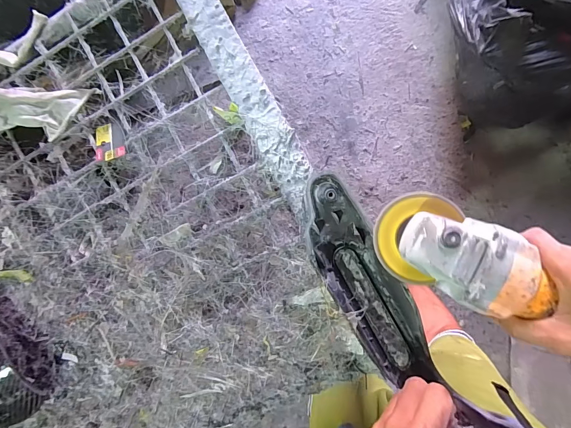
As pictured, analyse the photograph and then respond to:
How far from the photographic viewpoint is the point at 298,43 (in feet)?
4.04

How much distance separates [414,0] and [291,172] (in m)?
1.17

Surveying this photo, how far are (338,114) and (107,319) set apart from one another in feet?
3.34

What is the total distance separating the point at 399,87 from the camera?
4.047 feet

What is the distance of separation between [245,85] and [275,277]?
24.9 centimetres

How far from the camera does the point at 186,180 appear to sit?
0.45 metres

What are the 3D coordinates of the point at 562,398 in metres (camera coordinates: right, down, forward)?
(0.811, 0.536, 1.065)

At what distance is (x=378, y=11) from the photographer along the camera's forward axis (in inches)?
47.85

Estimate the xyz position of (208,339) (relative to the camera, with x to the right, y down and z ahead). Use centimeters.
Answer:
(-10.6, 16.9, 47.2)

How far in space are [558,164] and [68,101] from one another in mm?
1490

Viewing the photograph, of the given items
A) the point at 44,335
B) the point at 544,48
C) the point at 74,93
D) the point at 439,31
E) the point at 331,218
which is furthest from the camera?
the point at 439,31

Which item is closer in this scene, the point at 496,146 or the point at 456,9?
the point at 456,9

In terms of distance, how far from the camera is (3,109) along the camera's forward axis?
455mm

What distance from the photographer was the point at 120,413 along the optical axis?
0.50 m

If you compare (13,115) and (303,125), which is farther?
(303,125)

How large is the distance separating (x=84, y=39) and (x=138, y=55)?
0.08 metres

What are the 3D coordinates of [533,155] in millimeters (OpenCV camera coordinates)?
(892, -216, 1236)

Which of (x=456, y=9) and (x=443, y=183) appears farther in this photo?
(x=443, y=183)

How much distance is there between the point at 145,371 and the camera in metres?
0.49

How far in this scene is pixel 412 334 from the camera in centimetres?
38.9

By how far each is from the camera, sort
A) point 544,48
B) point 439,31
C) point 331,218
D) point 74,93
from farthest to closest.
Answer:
1. point 439,31
2. point 544,48
3. point 74,93
4. point 331,218

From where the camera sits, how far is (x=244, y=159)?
43.0 centimetres

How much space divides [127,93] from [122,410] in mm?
449
